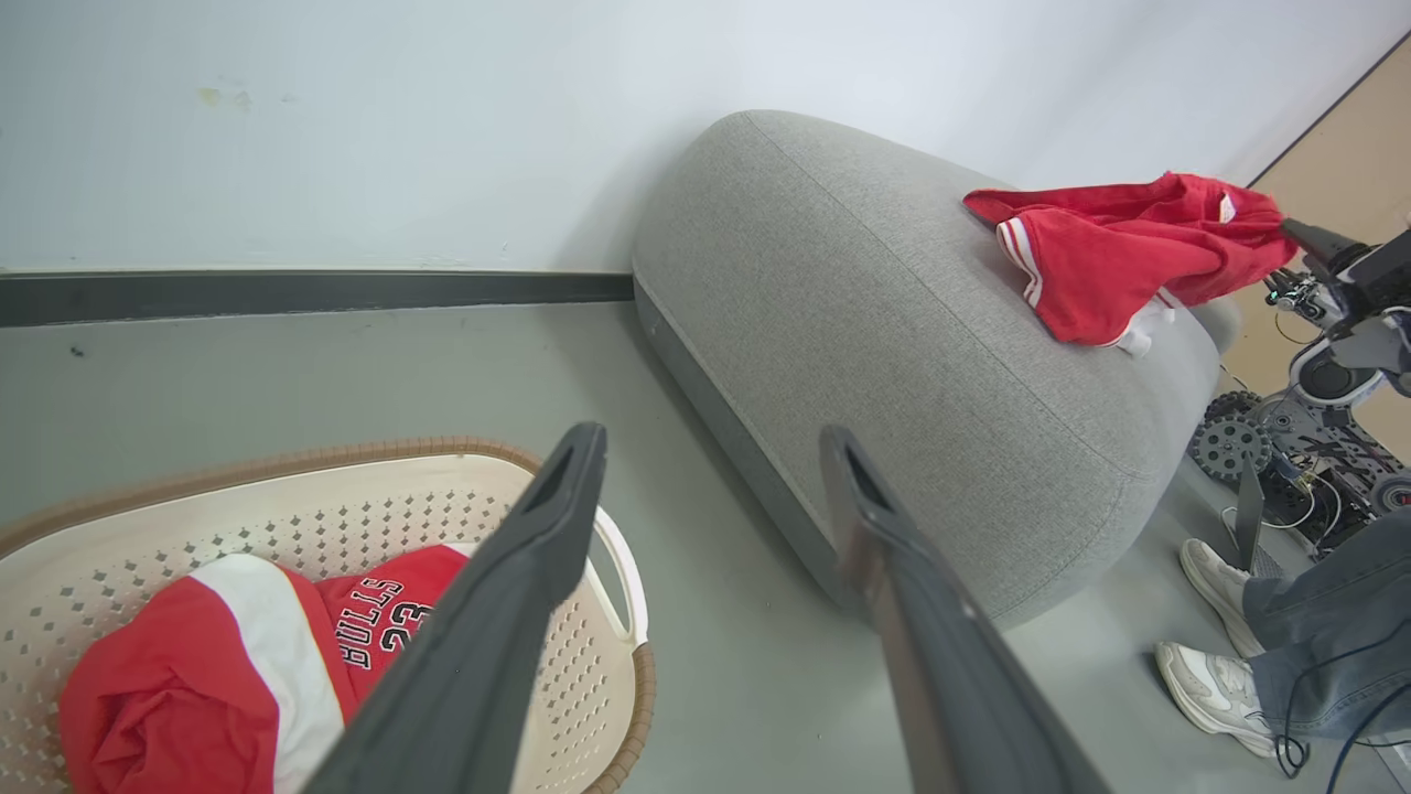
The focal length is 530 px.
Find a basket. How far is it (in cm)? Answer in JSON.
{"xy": [325, 511], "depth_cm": 31.3}
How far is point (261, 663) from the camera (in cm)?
27.7
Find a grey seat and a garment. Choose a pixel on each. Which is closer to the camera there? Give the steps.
Grey seat: pixel (835, 310), depth ≈ 45.1 cm
Garment: pixel (1115, 240), depth ≈ 39.4 cm
Depths: 39.4 < 45.1
Answer: garment
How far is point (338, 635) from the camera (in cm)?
32.7
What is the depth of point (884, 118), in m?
0.732
